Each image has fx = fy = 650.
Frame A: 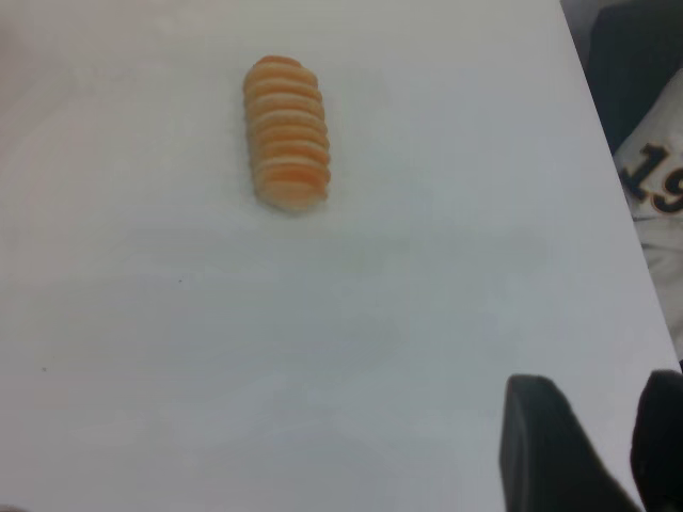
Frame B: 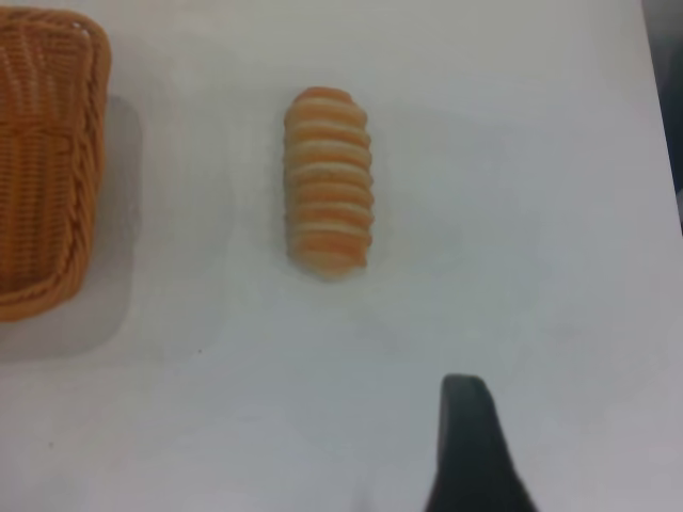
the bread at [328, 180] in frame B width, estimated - 6.2 cm.
